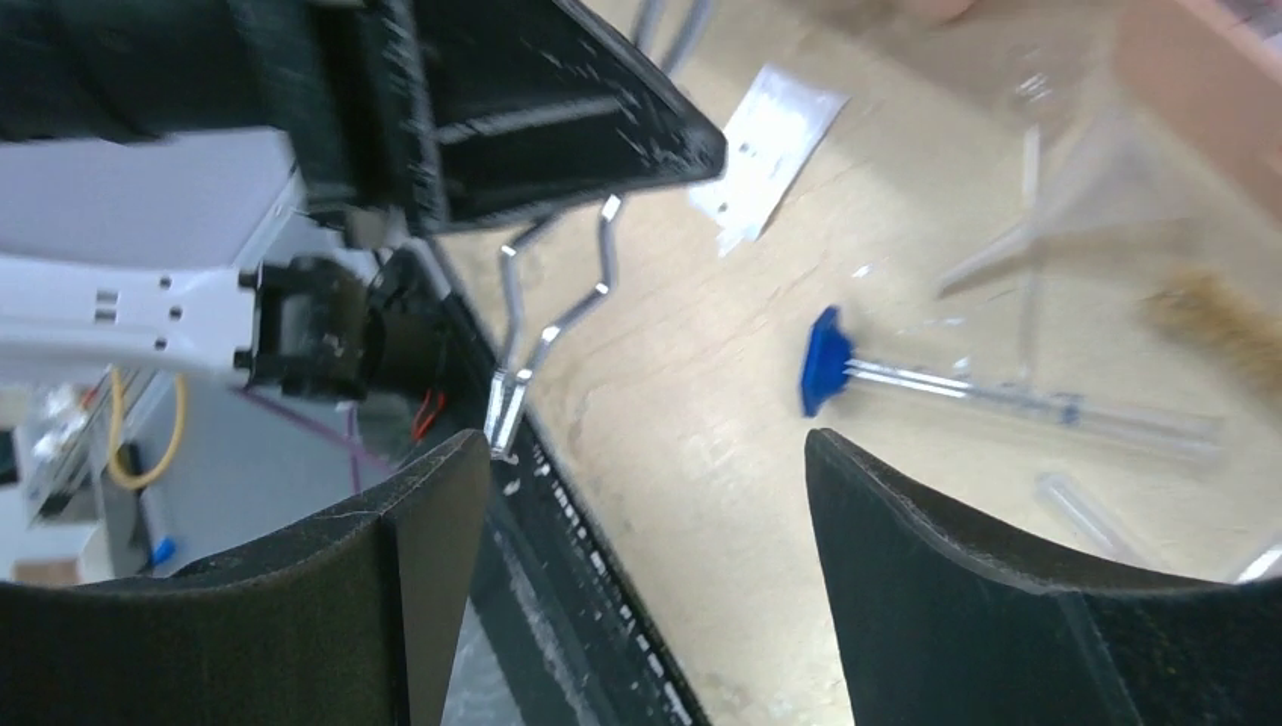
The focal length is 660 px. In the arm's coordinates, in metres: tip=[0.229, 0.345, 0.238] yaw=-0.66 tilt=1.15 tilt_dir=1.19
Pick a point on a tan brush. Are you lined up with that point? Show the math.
Tan brush: pixel (1199, 309)
Where the gripper would land if lowered straight down: (873, 467)
Offset right in the image ≈ 0.141 m
Offset up in the image ≈ 0.065 m
Image right, in the arm's axes = (cos(yaw), sin(yaw)) = (cos(-0.66), sin(-0.66)) = (0.790, -0.613)
Image up, in the arm's axes = (-sin(yaw), cos(yaw)) = (0.613, 0.790)
Move = offset right × image right + offset up × image up = 0.141 × (0.790, -0.613) + 0.065 × (0.613, 0.790) = (0.151, -0.035) m
New position = tip + move = (0.229, 0.345) + (0.151, -0.035) = (0.380, 0.310) m
Distance to move = √(0.151² + (-0.035)²) = 0.155 m
Lined up (within 0.02 m)? 0.155 ≥ 0.02, so no
